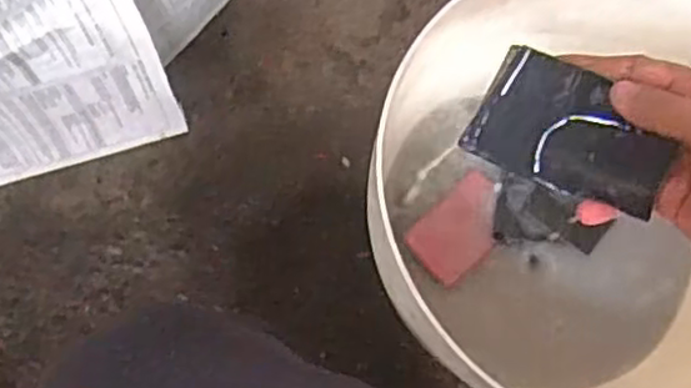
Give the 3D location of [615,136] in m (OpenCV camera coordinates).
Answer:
(0.149, -0.032, 0.459)

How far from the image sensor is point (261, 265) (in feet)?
2.631

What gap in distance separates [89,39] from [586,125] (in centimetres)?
32.1

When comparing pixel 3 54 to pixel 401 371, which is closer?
pixel 3 54

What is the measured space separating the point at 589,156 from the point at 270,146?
1.392ft

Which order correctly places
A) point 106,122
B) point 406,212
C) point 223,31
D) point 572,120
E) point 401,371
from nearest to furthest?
point 572,120 < point 106,122 < point 406,212 < point 401,371 < point 223,31

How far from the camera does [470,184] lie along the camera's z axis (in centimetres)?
70.1

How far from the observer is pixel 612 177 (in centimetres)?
46.2

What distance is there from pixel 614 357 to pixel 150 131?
41.8cm

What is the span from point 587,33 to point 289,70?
1.055 feet

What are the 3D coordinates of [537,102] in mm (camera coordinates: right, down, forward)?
(109, -52, 469)

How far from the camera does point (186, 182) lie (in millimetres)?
819

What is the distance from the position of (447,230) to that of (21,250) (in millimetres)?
419

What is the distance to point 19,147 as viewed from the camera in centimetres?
63.1

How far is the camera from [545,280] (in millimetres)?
701

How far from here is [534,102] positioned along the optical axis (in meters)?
0.470

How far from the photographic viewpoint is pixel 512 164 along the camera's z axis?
48.1cm

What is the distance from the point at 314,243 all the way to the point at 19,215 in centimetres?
29.5

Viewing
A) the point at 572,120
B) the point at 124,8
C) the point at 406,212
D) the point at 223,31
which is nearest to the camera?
the point at 572,120

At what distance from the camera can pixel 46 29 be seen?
0.510 m

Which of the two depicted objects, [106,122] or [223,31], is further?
[223,31]

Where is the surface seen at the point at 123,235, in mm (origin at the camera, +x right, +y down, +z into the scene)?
(-221, 41, 808)

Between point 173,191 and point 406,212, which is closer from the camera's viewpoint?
point 406,212
